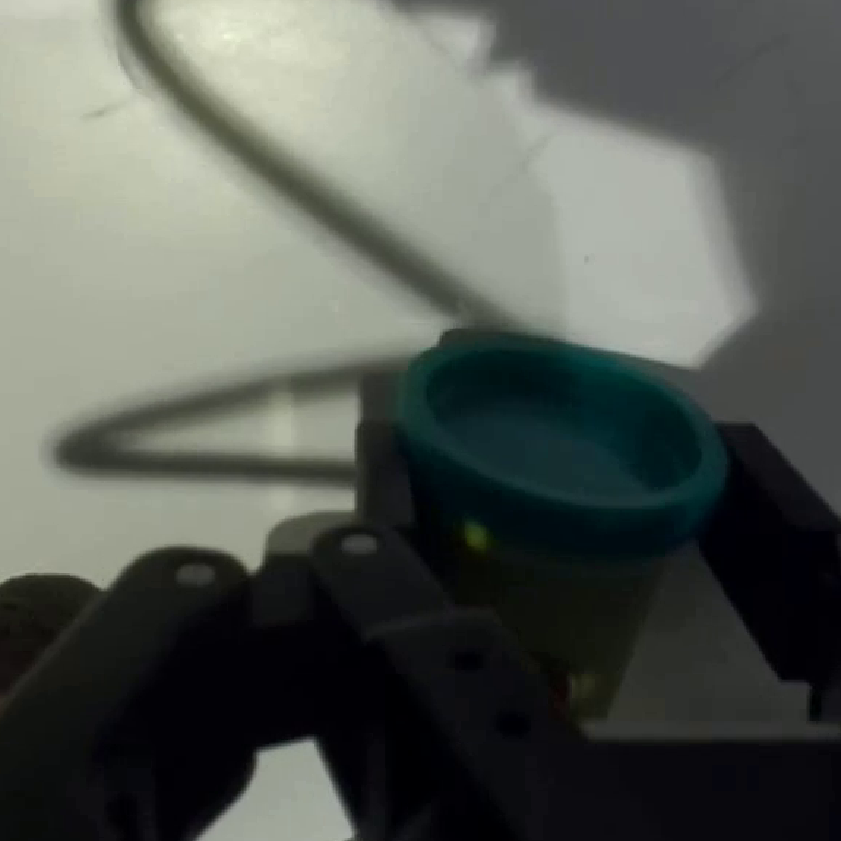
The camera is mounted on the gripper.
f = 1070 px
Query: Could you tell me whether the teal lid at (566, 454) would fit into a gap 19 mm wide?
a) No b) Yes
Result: a
